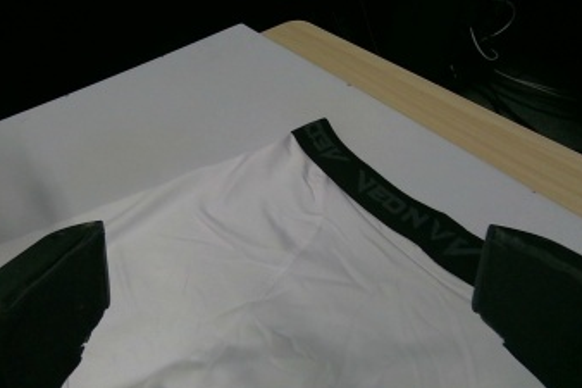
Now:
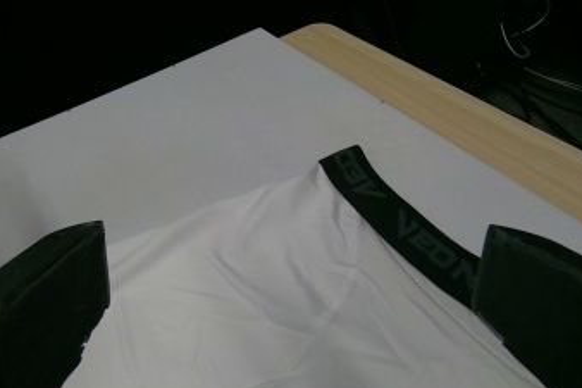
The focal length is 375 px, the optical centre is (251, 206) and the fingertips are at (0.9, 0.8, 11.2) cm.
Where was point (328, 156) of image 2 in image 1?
[300, 127]
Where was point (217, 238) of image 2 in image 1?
[202, 196]
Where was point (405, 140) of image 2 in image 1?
[367, 115]
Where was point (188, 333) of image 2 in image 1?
[178, 270]
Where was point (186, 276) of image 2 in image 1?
[175, 227]
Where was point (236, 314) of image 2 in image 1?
[219, 255]
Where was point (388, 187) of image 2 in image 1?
[351, 152]
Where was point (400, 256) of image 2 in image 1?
[359, 205]
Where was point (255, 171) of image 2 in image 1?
[235, 142]
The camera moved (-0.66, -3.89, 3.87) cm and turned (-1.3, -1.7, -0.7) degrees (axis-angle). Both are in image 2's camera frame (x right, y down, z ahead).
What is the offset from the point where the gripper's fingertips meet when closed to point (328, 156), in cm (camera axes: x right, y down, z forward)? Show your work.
Same point in image 1: (300, 127)
Lens distortion: small
Without the rotation = (300, 127) rotated by (1.3, 1.7, 0.7) degrees = (313, 118)
Shift in y = 118 - 156 = -38 px
Pixels from centre = 118 - 206 = -88 px
Depth = (focal length * move down - pixels from centre * move ahead) / shift = (375 * (-3.89) - (-88) * 3.87) / (-38) = (-1458.75 - (-340.56)) / (-38) = -1118.19 / (-38) = 29.4 cm
Right of the camera = (x - centre x) * depth / focal length = (328 - 251) * 29.4 / 375 = 6.0 cm
Down from the camera = (y - centre y) * depth / focal length = (156 - 206) * 29.4 / 375 = -3.9 cm
From the fingertips = (right, down, depth) - fingertips = (6.0, -3.9, 29.4) - (0.9, 0.8, 11.2) = (5.1, -4.7, 18.2) cm
Between the fingers? no
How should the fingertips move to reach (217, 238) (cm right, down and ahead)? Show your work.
Same point in image 1: (202, 196)
Lens distortion: small
Without the rotation = (202, 196) rotated by (1.3, 1.7, 0.7) degrees = (213, 187)
Shift in y = 187 - 238 = -51 px
Pixels from centre = 187 - 206 = -19 px
Depth = (focal length * move down - pixels from centre * move ahead) / shift = (375 * (-3.89) - (-19) * 3.87) / (-51) = (-1458.75 - (-73.53)) / (-51) = -1385.22 / (-51) = 27.2 cm
Right of the camera = (x - centre x) * depth / focal length = (217 - 251) * 27.2 / 375 = -2.5 cm
Down from the camera = (y - centre y) * depth / focal length = (238 - 206) * 27.2 / 375 = 2.3 cm
From the fingertips = (right, down, depth) - fingertips = (-2.5, 2.3, 27.2) - (0.9, 0.8, 11.2) = (-3.4, 1.5, 16.0) cm
Between the fingers? no
